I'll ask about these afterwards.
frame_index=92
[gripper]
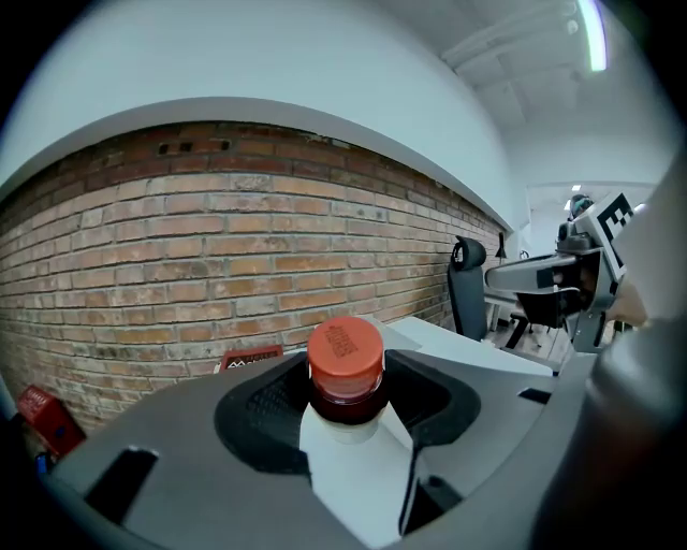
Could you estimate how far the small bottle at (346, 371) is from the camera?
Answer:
2.6 inches.
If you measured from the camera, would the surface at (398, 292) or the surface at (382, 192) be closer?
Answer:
The surface at (382, 192).
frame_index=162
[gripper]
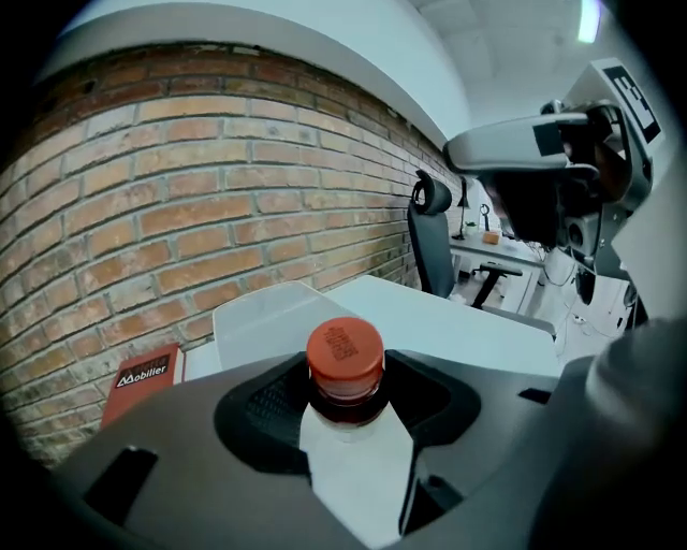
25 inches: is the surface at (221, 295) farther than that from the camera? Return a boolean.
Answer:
False
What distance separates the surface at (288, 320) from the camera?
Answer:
9.2 inches.
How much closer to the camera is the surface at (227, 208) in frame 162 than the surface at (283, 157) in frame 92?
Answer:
4.9 inches.
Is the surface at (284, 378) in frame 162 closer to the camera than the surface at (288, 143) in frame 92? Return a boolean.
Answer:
True
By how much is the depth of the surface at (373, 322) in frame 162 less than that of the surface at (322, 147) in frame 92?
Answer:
3.6 inches.
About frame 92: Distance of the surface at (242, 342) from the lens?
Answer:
15.5 inches.
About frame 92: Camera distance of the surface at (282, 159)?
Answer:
15.4 inches.
